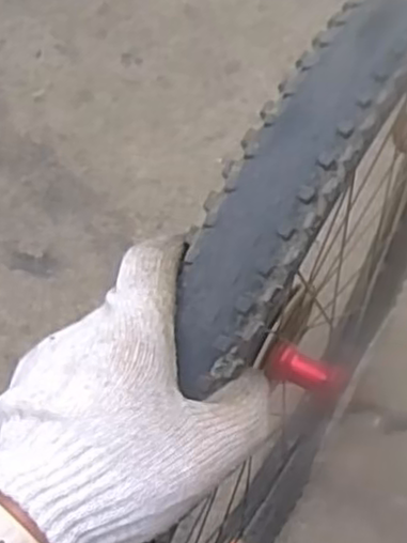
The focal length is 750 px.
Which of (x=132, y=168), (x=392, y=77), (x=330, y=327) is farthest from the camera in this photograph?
(x=132, y=168)

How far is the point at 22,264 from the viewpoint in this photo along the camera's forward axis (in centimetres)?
111.3

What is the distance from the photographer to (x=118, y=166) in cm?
123.8

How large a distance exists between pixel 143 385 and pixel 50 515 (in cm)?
6.4

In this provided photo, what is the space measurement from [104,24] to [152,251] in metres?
1.20

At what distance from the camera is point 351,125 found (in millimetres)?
365

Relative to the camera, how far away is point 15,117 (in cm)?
129.0

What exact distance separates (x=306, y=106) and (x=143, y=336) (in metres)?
0.14

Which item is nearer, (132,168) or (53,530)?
(53,530)

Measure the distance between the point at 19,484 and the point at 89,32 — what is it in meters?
1.26

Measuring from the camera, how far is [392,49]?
39.3 cm

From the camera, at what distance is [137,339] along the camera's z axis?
316 millimetres

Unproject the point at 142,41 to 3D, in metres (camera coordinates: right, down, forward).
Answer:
(-0.117, -0.427, 1.413)

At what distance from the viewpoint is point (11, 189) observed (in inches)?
47.04

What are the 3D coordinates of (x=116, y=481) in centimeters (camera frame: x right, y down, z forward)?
(-3.6, 8.6, 29.8)

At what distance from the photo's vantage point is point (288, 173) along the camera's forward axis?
350mm

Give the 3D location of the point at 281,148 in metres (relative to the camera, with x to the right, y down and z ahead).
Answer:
(0.036, -0.057, 0.358)

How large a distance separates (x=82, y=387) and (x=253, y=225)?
10.7 centimetres

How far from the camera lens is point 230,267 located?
34.0 cm

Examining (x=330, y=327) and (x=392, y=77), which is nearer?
(x=392, y=77)

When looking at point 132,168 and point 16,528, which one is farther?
point 132,168

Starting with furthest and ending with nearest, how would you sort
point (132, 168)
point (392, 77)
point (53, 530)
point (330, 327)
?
point (132, 168)
point (330, 327)
point (392, 77)
point (53, 530)
